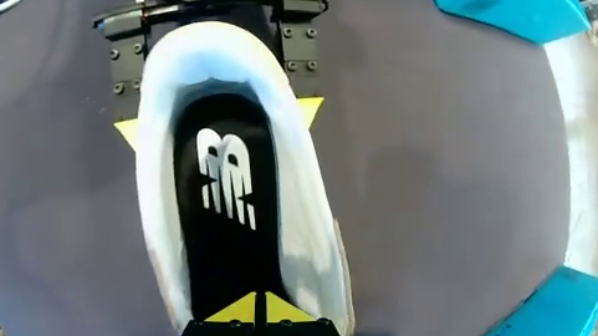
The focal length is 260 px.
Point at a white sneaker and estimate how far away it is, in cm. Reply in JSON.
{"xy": [235, 209], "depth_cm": 15.0}
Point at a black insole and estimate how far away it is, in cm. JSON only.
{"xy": [224, 153], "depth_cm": 14.2}
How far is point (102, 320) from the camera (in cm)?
19.6
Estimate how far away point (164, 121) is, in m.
0.099
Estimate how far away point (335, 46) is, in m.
0.183
